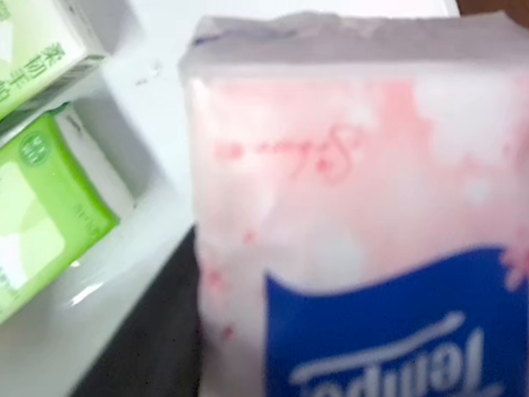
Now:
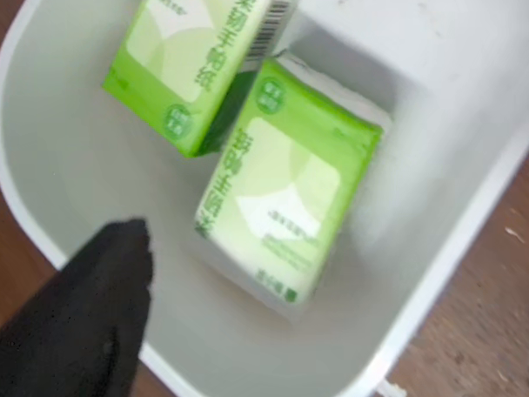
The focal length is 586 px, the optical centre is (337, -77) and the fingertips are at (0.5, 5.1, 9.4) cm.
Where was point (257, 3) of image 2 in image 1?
[61, 61]
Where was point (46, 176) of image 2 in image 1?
out of view
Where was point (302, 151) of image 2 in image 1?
[39, 211]
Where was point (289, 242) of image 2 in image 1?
out of view
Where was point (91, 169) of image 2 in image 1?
out of view
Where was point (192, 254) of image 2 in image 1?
out of view
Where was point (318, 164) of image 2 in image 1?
[48, 228]
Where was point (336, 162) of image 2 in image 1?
[66, 233]
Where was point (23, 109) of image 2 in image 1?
out of view
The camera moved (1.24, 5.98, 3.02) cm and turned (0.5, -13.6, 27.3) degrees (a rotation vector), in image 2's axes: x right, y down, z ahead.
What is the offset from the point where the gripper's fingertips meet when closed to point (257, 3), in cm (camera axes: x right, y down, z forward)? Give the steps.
Same point in image 1: (61, 61)
Lens distortion: small
Without the rotation = (61, 61) rotated by (-0.5, 13.6, -27.3) degrees = (298, 131)
Parallax in y = 131 - 3 = 128 px
Pixels from centre = 131 - (-77) = 208 px
Depth = (focal length · move down - pixels from centre · move ahead) / parallax = (586 · 5.98 - 208 · 3.02) / 128 = (3504.28 - 628.16) / 128 = 2876.12 / 128 = 22.5 cm
Right of the camera ≈ -3.1 cm
Down from the camera ≈ 2.9 cm
Offset = (right, down, depth) - fingertips = (-3.1, 2.9, 22.5) - (0.5, 5.1, 9.4) = (-3.6, -2.2, 13.1) cm
Between the fingers? no
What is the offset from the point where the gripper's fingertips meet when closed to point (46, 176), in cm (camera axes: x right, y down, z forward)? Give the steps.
Same point in image 1: out of view, so can't triangulate
Depth by eye ≈ 21.2 cm
Right of the camera ≈ -10.6 cm
Down from the camera ≈ 8.6 cm
Offset = (right, down, depth) - fingertips = (-10.6, 8.6, 21.2) - (0.5, 5.1, 9.4) = (-11.1, 3.5, 11.8) cm
Between the fingers? no
